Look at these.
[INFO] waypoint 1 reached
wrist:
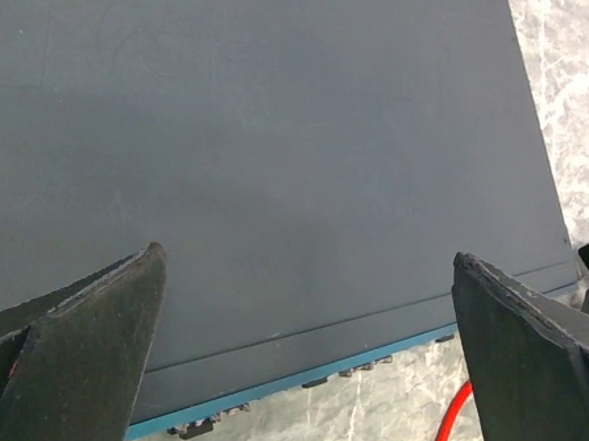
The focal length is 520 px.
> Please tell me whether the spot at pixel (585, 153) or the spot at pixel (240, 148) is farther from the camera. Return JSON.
{"answer": "spot at pixel (585, 153)"}
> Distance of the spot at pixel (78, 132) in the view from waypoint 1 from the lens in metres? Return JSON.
{"answer_m": 0.19}
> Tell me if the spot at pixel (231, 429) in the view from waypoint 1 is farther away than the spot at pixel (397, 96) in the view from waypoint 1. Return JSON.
{"answer": false}
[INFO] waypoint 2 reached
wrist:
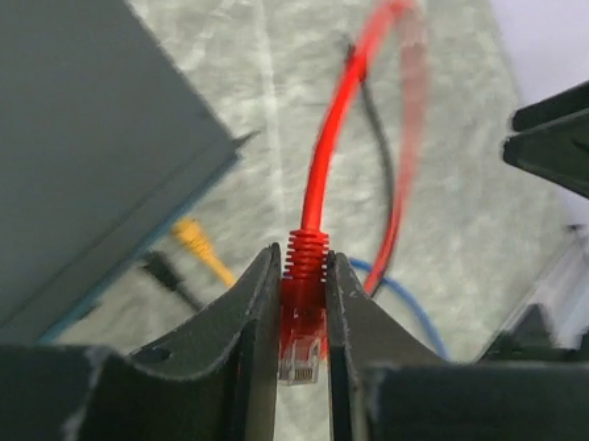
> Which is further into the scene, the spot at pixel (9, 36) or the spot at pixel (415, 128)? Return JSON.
{"answer": "spot at pixel (415, 128)"}
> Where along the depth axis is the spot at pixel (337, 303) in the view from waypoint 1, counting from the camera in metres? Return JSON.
{"answer_m": 0.23}
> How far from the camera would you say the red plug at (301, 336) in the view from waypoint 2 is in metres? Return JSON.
{"answer_m": 0.14}
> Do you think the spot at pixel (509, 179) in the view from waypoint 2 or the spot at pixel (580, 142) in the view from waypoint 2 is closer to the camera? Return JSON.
{"answer": "spot at pixel (580, 142) in the view from waypoint 2"}
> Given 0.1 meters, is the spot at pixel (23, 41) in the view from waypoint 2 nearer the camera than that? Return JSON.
{"answer": false}
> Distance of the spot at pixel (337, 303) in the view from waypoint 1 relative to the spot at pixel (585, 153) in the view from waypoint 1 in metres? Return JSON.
{"answer_m": 0.39}
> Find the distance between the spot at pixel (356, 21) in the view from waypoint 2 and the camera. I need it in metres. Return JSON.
{"answer_m": 0.47}
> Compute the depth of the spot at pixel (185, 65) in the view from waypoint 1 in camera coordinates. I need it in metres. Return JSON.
{"answer_m": 0.22}
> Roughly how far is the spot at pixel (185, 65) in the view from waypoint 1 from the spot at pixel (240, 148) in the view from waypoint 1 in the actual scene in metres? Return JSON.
{"answer_m": 0.04}
